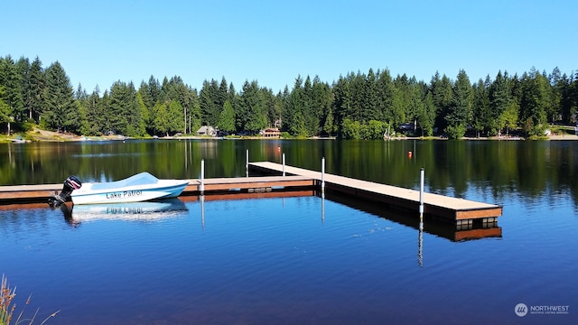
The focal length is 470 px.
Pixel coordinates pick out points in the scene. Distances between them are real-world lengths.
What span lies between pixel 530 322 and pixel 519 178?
31.0 meters

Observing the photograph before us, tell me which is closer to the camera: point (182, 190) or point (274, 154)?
point (182, 190)

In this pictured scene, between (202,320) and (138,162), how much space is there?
48.3 m

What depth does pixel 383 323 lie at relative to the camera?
10.8m

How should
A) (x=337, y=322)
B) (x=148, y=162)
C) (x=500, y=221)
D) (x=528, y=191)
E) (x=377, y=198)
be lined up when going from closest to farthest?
(x=337, y=322) → (x=500, y=221) → (x=377, y=198) → (x=528, y=191) → (x=148, y=162)

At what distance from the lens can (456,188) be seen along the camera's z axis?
109 ft

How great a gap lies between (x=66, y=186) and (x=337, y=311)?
2080 cm

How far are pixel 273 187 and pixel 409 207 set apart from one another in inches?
475

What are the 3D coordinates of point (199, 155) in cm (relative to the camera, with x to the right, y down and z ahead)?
(-1331, -100, 6988)

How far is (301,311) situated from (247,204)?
53.6 ft

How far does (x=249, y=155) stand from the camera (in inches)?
2803

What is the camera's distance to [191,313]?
37.4ft

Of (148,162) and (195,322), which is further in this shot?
(148,162)

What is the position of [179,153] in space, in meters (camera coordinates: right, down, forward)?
(-17.20, -1.34, 73.94)

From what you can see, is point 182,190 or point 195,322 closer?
point 195,322

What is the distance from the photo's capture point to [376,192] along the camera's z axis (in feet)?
87.1

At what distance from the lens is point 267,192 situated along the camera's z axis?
32250mm

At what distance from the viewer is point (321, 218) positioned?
23.2m

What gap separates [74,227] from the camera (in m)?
21.4

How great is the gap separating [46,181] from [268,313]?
3196 cm

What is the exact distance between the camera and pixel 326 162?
54.9 metres

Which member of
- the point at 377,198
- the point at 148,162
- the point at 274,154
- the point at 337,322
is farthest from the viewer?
the point at 274,154

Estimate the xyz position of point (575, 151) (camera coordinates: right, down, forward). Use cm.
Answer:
(4632, -182, 7619)
